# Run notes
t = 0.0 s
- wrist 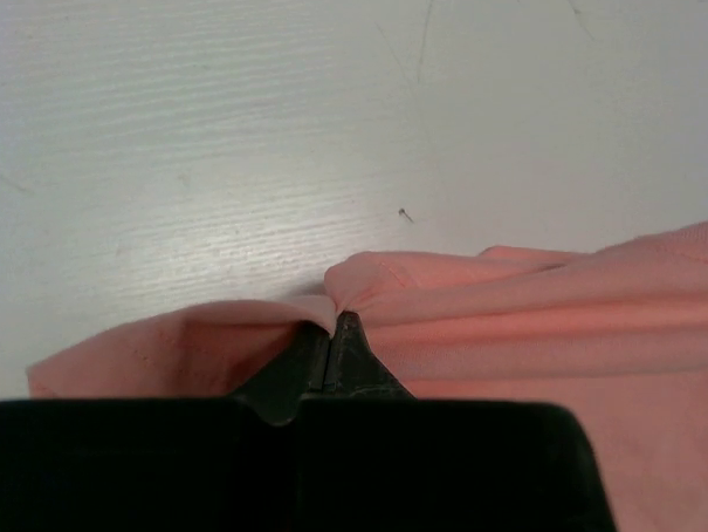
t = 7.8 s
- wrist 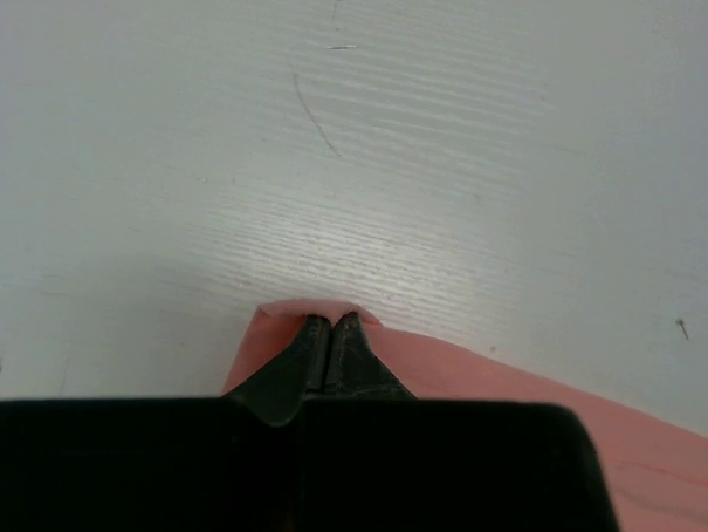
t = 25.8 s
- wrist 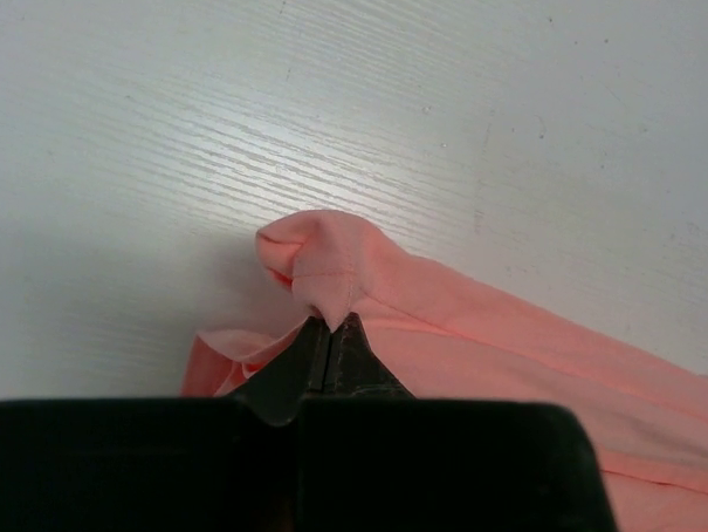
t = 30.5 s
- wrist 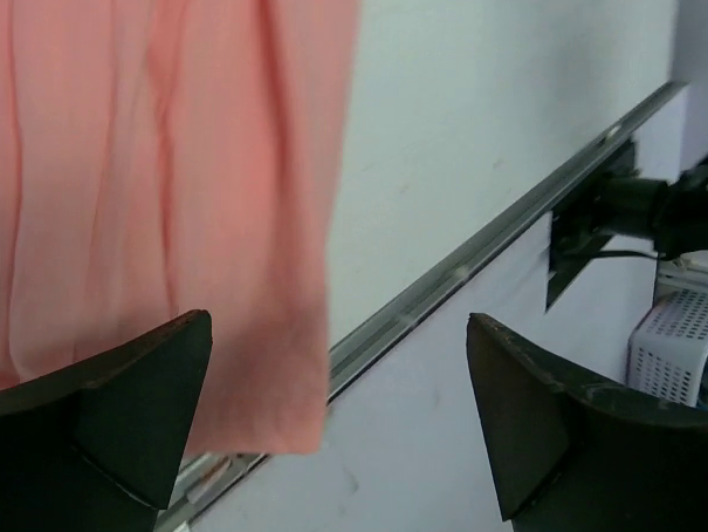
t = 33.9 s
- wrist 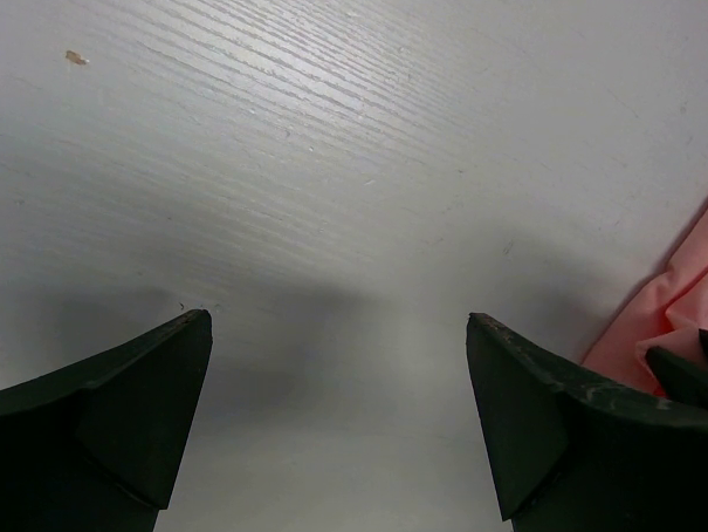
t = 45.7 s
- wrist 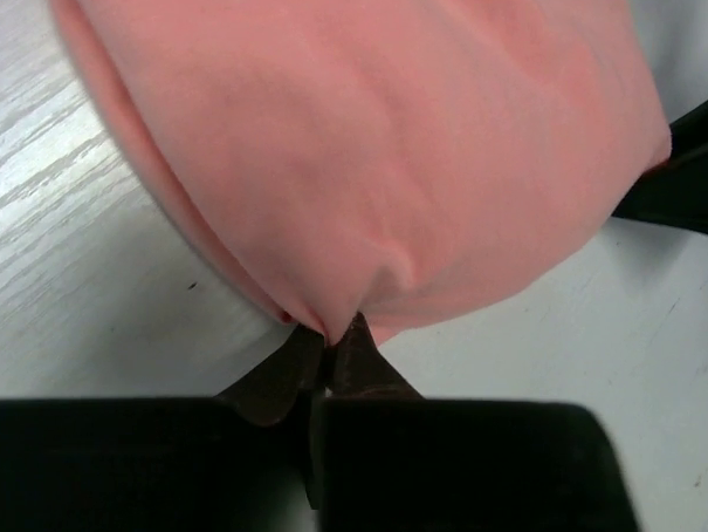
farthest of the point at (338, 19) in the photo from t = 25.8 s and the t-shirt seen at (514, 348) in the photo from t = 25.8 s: The t-shirt seen at (514, 348) in the photo from t = 25.8 s.
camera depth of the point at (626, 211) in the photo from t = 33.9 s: 24.9 cm.
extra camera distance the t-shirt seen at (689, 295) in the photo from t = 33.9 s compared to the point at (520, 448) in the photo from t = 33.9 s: 15.3 cm.
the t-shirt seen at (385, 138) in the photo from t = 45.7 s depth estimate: 12.3 cm.
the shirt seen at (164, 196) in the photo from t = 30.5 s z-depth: 20.1 cm.
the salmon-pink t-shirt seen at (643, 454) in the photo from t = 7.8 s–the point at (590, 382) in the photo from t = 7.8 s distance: 3.9 cm.
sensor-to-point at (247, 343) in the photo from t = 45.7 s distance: 14.1 cm.
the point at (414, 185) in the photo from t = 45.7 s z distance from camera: 12.7 cm.
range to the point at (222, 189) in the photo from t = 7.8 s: 19.0 cm.
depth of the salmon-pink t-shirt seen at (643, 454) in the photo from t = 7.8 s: 19.7 cm.
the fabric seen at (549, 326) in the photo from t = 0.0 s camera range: 19.2 cm.
